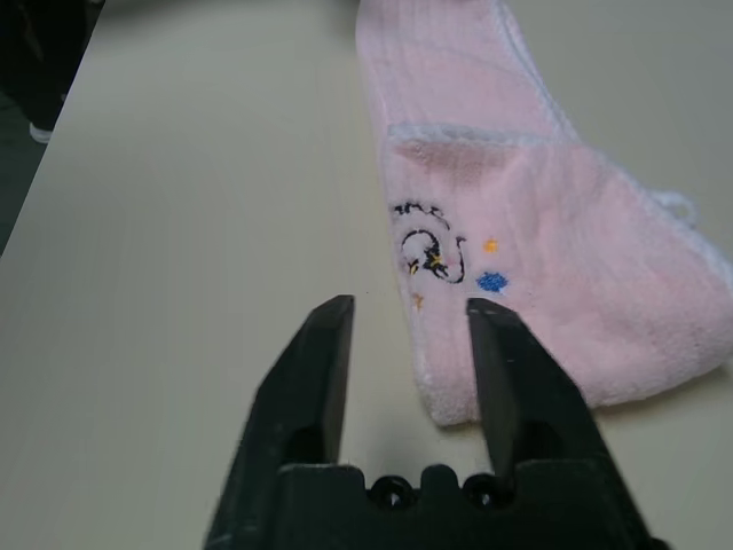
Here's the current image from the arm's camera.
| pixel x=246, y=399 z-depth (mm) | 175 |
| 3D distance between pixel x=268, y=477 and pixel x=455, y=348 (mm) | 118 |
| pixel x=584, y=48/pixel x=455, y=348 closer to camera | pixel x=455, y=348 |
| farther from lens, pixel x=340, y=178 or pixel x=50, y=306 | pixel x=340, y=178 |
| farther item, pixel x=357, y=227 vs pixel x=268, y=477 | pixel x=357, y=227 |
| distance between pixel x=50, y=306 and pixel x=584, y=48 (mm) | 396 |
